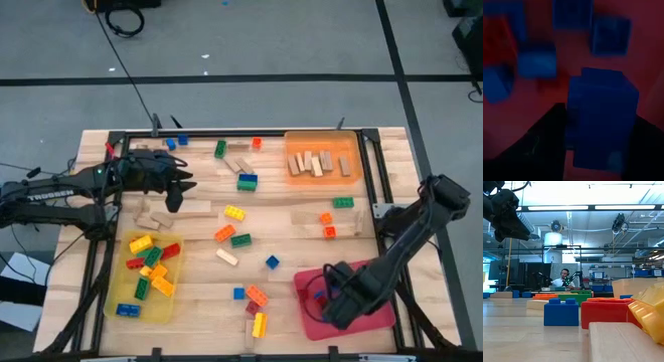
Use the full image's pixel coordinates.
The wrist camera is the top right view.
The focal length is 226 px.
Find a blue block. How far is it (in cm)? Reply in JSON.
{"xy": [600, 117], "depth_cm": 7.7}
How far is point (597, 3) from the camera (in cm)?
20.3
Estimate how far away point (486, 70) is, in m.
0.183
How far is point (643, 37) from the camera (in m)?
0.221
